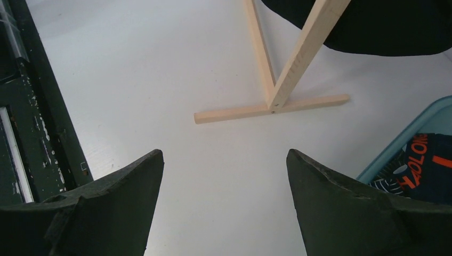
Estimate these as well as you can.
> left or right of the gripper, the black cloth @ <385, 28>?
right
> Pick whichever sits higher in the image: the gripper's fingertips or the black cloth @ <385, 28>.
the black cloth @ <385, 28>
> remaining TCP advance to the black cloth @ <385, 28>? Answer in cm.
11.8
